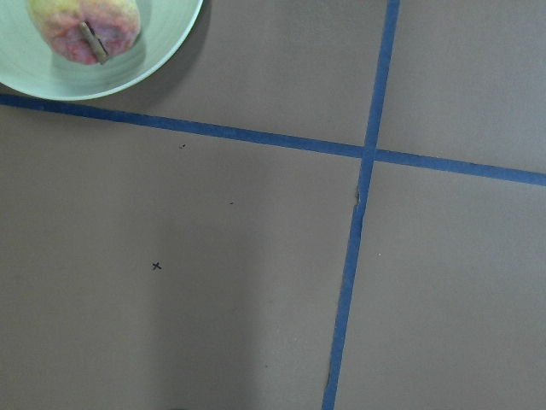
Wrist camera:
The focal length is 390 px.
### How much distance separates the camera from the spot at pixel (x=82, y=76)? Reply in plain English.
The camera sees the spot at pixel (x=82, y=76) at a depth of 335 millimeters.

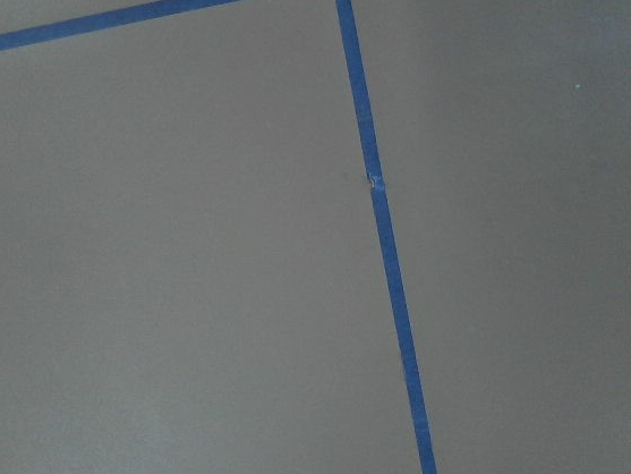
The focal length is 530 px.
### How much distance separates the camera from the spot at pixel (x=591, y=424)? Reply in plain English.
The camera sees the spot at pixel (x=591, y=424) at a depth of 364 millimeters.

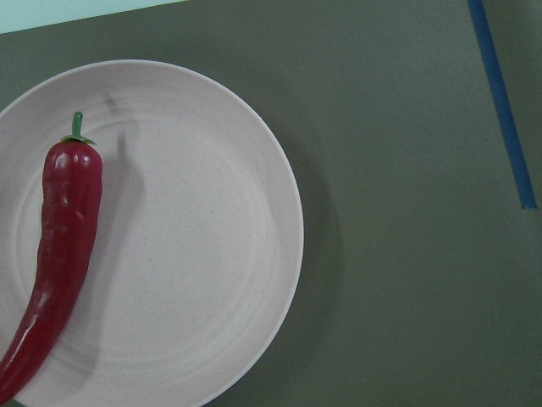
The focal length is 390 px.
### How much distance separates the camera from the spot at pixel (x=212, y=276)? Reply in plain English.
The camera sees the spot at pixel (x=212, y=276) at a depth of 259 millimeters.

